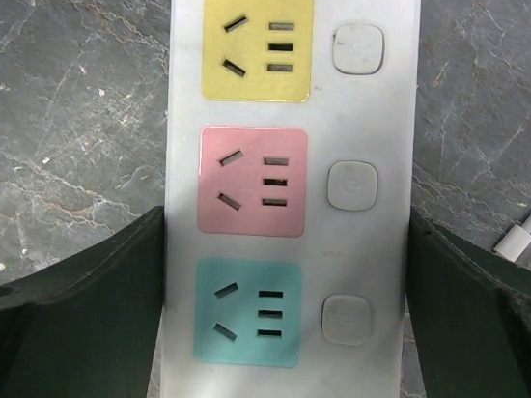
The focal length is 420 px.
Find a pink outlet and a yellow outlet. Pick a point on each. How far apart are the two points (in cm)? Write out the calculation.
Pink outlet: at (252, 183), depth ≈ 12.7 cm
Yellow outlet: at (258, 38), depth ≈ 12.4 cm
Difference in the image plane ≈ 4.3 cm
Depth difference = 12.7 − 12.4 = 0.3 cm
Distance = √(difference in the image plane² + depth difference²) = √(4.3² + 0.3²) = 4.3 cm
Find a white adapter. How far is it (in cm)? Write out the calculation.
Location: (294, 4)
Opposite edges: (168, 161), (411, 170)
Span in pixels = √((411 − 168)² + (170 − 161)²) = 243 px
Real span ≈ 7.4 cm
Distance = focal length × real span / span in pixels = 420 × 7.4 / 243 = 12.8 cm
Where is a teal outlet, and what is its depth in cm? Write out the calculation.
Location: (249, 291)
Opposite edges: (195, 310), (301, 314)
Span in pixels = √((301 − 195)² + (314 − 310)²) = 106 px
Real span ≈ 3.2 cm
Distance = focal length × real span / span in pixels = 420 × 3.2 / 106 = 12.7 cm
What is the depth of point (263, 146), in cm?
12.6
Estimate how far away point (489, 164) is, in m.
0.176
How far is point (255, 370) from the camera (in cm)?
12.8
